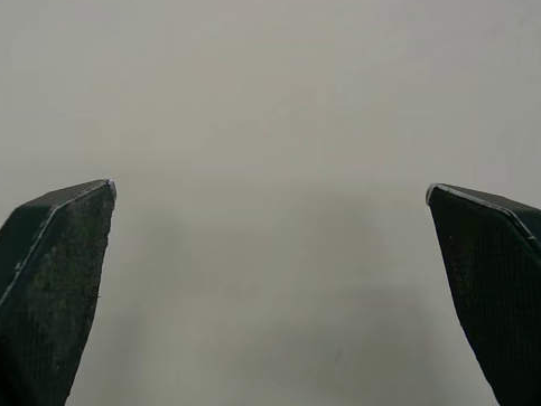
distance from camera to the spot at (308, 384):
4 inches
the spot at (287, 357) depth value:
4 inches
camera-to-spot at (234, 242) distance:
5 inches
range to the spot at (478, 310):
3 inches
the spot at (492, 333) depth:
3 inches
